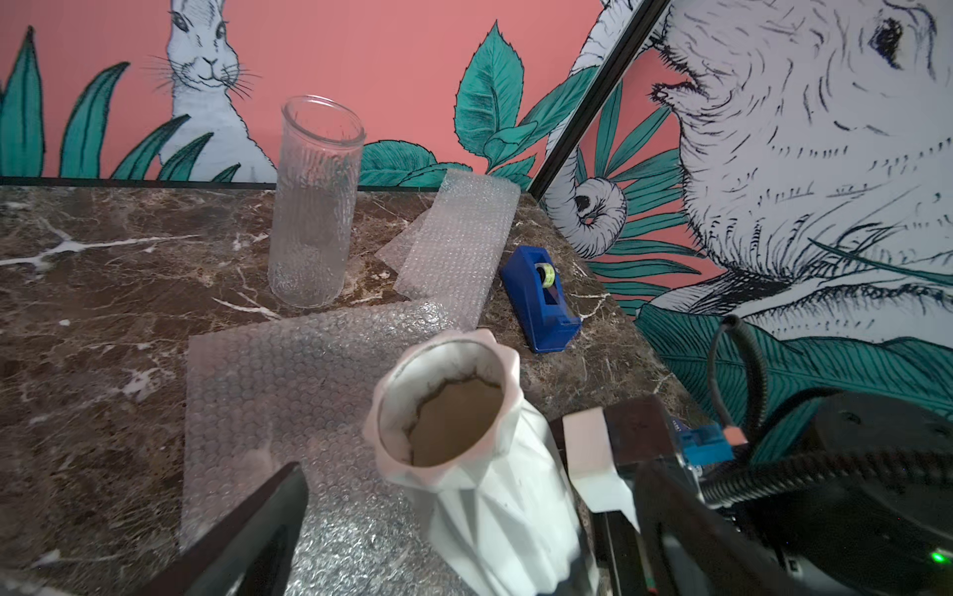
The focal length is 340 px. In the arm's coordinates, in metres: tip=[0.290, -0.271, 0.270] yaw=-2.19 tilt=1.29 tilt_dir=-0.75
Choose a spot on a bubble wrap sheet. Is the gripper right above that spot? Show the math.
Bubble wrap sheet: pixel (448, 271)
Where the gripper would land: (332, 586)
Offset right in the picture ≈ 0.072 m
Offset up in the picture ≈ 0.349 m
Picture right, in the arm's axes = (cos(yaw), sin(yaw)) = (cos(-2.19), sin(-2.19)) = (-0.580, -0.814)
Picture up, in the arm's axes = (-sin(yaw), cos(yaw)) = (0.814, -0.580)
Move = offset right · picture right + offset up · picture up = 0.072 · (-0.580, -0.814) + 0.349 · (0.814, -0.580) = (0.242, -0.261) m
Target = tip + move = (0.290, -0.271) + (0.242, -0.261) = (0.532, -0.532) m
Distance to move = √(0.242² + (-0.261)²) = 0.356 m
Lined up (within 0.02 m)? 0.356 ≥ 0.02, so no
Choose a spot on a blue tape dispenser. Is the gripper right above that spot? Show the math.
Blue tape dispenser: pixel (531, 280)
Where the gripper would land: (332, 586)
Offset right in the picture ≈ 0.186 m
Offset up in the picture ≈ 0.333 m
Picture right, in the arm's axes = (cos(yaw), sin(yaw)) = (cos(-2.19), sin(-2.19)) = (-0.580, -0.814)
Picture up, in the arm's axes = (-sin(yaw), cos(yaw)) = (0.814, -0.580)
Move = offset right · picture right + offset up · picture up = 0.186 · (-0.580, -0.814) + 0.333 · (0.814, -0.580) = (0.163, -0.345) m
Target = tip + move = (0.290, -0.271) + (0.163, -0.345) = (0.453, -0.616) m
Distance to move = √(0.163² + (-0.345)²) = 0.382 m
Lined up (within 0.02 m)? 0.382 ≥ 0.02, so no
